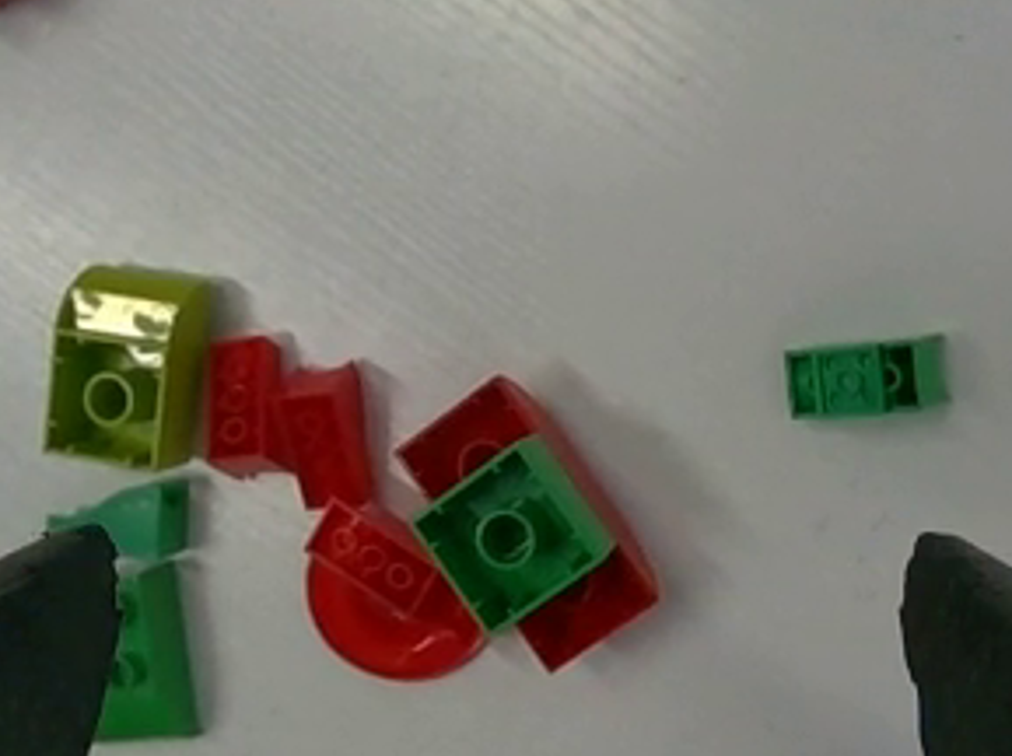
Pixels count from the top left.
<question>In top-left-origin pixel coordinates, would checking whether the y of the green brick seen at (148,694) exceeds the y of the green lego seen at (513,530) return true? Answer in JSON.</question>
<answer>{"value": "yes"}</answer>
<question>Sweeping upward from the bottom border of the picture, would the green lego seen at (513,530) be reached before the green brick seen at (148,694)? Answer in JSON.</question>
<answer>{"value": "no"}</answer>
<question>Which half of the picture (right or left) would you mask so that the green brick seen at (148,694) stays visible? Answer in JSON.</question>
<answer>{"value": "right"}</answer>
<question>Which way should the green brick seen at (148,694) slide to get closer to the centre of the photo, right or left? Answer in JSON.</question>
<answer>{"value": "right"}</answer>
